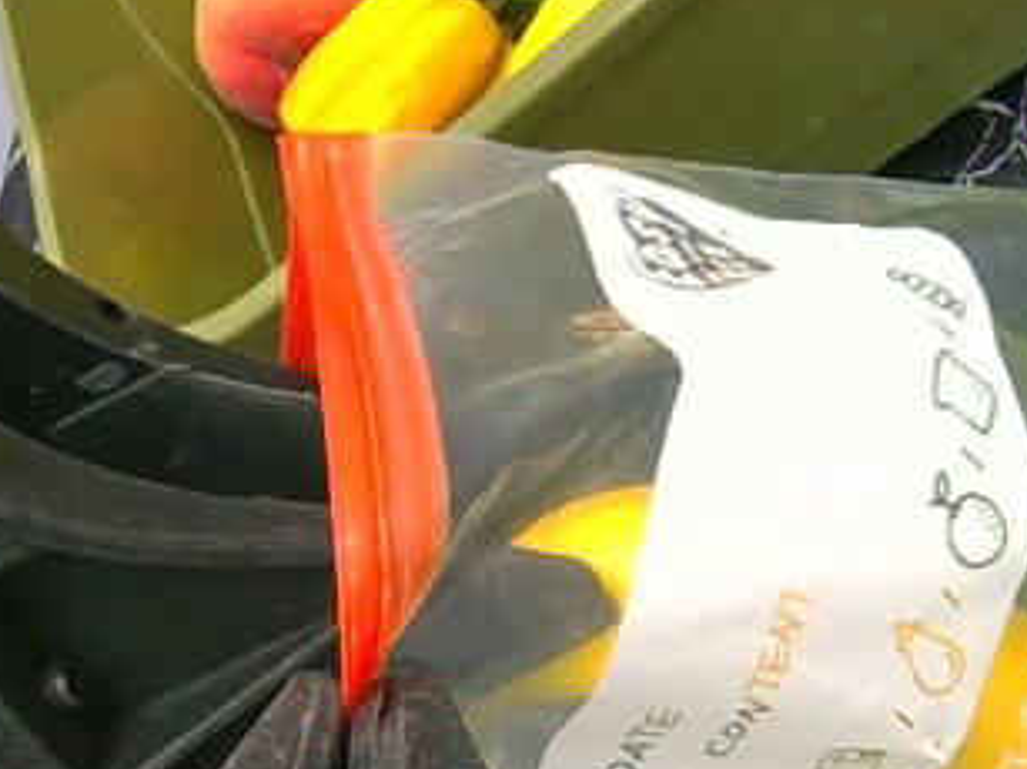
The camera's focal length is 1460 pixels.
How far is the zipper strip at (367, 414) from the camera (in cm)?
15.9
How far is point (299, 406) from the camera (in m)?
0.234
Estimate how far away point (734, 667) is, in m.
0.168
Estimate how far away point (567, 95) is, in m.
0.354
